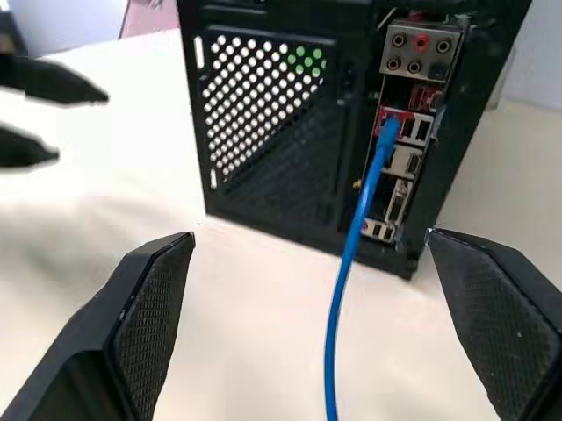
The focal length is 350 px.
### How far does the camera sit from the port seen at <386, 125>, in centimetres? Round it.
21

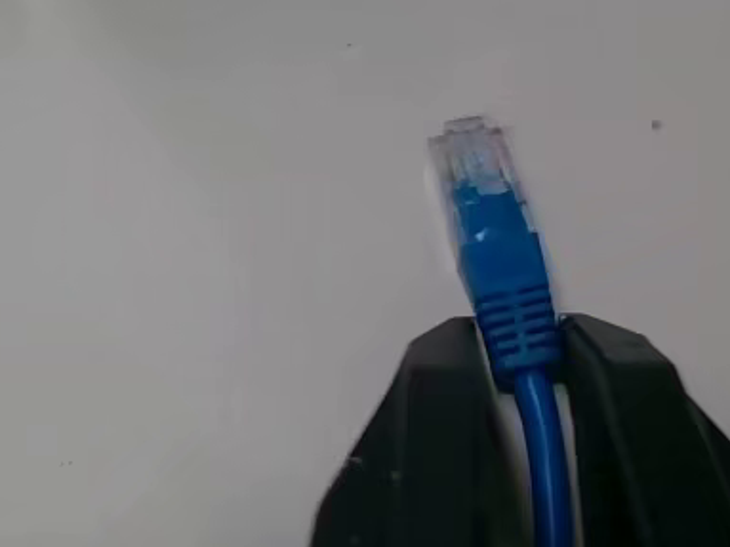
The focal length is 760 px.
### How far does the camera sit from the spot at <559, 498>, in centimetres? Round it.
9

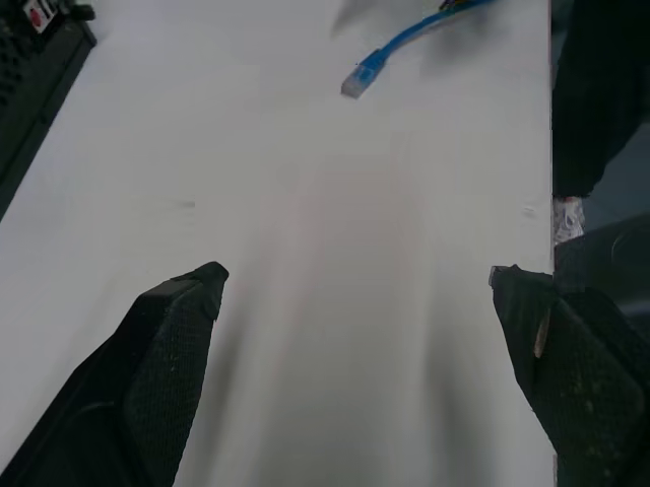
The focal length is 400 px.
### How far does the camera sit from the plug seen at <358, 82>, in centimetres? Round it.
23

